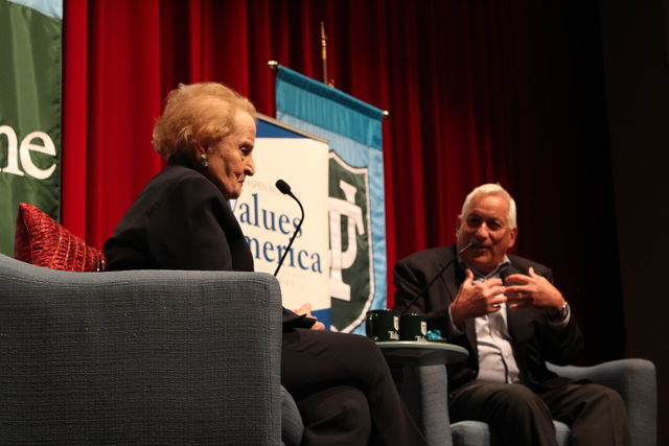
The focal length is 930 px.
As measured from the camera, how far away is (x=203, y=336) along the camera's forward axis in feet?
5.11

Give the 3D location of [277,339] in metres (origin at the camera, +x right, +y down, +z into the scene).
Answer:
(-0.10, 0.20, 1.57)

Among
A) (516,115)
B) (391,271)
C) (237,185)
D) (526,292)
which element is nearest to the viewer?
(237,185)

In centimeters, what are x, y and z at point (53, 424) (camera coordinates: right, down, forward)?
(-46, 33, 152)

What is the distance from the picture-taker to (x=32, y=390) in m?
1.53

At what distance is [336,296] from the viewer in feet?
12.6

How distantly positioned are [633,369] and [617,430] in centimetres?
27

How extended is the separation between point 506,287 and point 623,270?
326 cm

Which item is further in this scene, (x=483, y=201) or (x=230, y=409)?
(x=483, y=201)

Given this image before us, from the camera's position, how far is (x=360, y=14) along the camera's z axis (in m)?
4.89

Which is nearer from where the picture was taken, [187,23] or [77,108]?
[77,108]

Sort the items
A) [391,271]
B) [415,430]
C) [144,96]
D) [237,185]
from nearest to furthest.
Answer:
[415,430], [237,185], [144,96], [391,271]

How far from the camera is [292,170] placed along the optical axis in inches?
137

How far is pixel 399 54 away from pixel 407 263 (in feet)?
7.14

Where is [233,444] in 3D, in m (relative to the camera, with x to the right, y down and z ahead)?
(-0.16, 0.36, 1.51)

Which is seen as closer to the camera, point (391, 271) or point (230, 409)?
point (230, 409)

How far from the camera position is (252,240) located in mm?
3230

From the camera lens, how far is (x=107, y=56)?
3.50 m

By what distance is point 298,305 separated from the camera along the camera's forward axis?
3400 millimetres

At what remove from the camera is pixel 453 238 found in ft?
17.5

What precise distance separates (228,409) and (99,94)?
2154 mm

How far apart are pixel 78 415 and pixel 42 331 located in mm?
152

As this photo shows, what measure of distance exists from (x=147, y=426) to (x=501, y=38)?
4.74m
